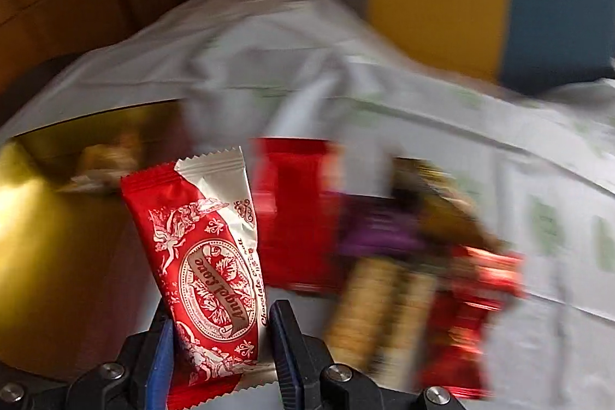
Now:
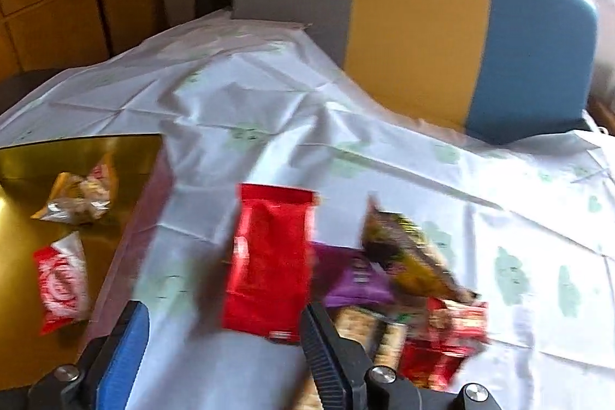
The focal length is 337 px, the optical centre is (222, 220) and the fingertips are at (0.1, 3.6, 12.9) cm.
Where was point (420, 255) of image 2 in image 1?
[447, 202]
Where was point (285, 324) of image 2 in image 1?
[311, 275]
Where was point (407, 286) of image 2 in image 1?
[435, 235]
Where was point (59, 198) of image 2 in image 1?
[89, 171]
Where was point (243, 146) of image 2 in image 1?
[263, 103]
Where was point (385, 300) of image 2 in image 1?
[413, 249]
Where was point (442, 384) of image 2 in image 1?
[475, 339]
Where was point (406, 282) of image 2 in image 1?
[434, 230]
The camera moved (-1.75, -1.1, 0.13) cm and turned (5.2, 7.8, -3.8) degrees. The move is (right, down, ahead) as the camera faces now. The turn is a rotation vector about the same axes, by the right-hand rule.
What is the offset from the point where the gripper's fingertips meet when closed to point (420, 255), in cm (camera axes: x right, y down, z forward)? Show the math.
In image 1: (447, 202)
Lens distortion: too large to triangulate
Estimated depth ~ 20.0 cm
Right of the camera ~ 13.5 cm
Down from the camera ~ 2.4 cm
Offset = (right, down, depth) - fingertips = (13.5, 2.4, 20.0) - (0.1, 3.6, 12.9) = (13.4, -1.2, 7.1) cm
Between the fingers? no
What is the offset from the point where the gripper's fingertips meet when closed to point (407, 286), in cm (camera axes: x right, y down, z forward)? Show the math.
In image 1: (435, 235)
Lens distortion: too large to triangulate
Estimated depth ~ 22.1 cm
Right of the camera ~ 13.8 cm
Down from the camera ~ 5.0 cm
Offset = (right, down, depth) - fingertips = (13.8, 5.0, 22.1) - (0.1, 3.6, 12.9) = (13.7, 1.4, 9.2) cm
Between the fingers? no
